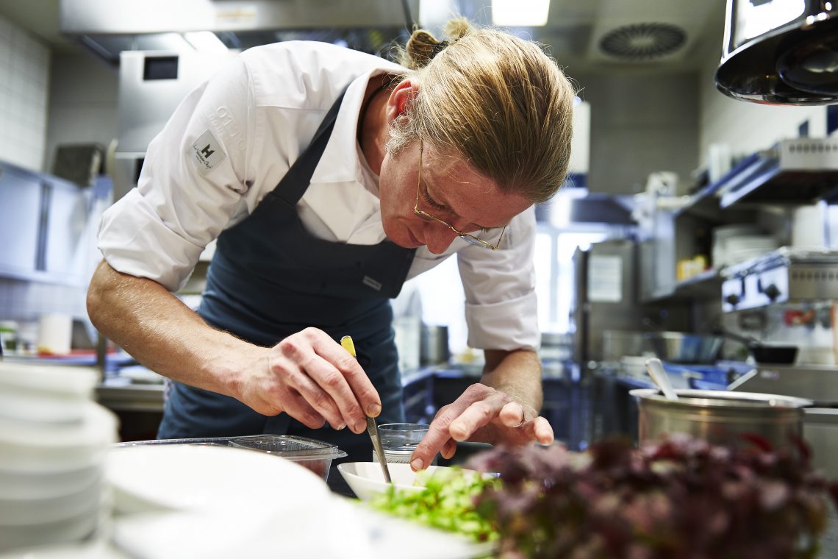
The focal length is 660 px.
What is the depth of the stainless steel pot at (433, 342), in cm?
518.0
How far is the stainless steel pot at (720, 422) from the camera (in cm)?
66.8
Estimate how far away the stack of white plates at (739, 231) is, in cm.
422.7
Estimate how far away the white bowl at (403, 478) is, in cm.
92.0
